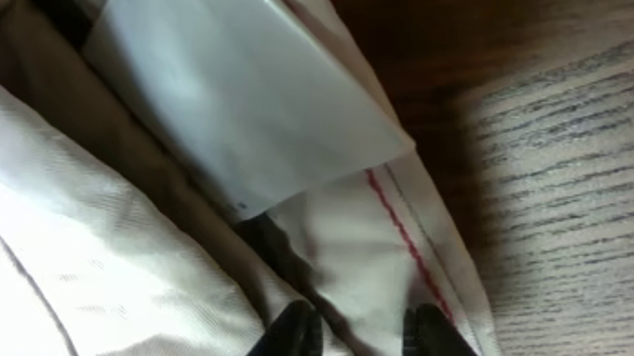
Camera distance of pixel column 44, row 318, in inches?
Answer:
4.8
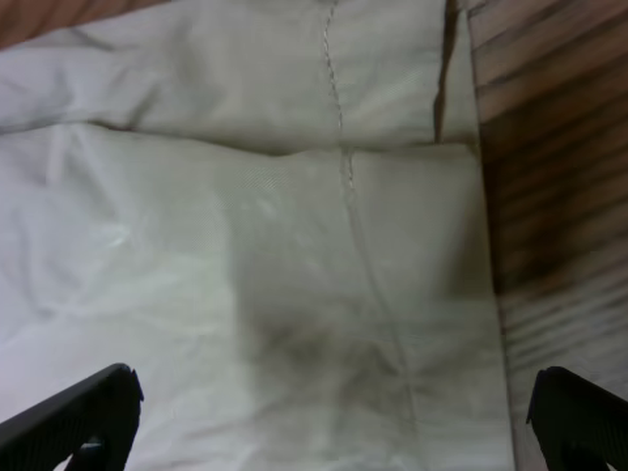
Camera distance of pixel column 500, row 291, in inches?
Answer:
4.6
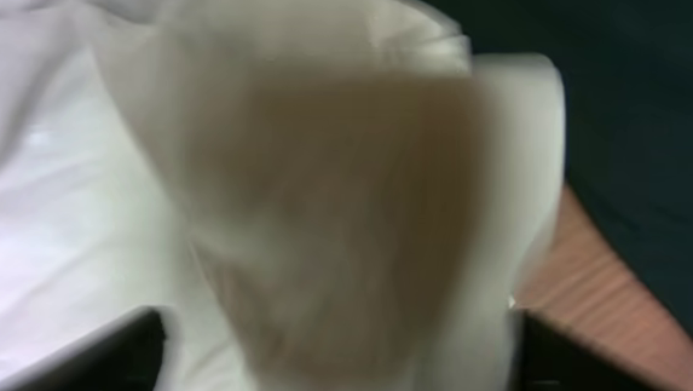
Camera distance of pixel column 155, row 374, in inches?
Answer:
3.5
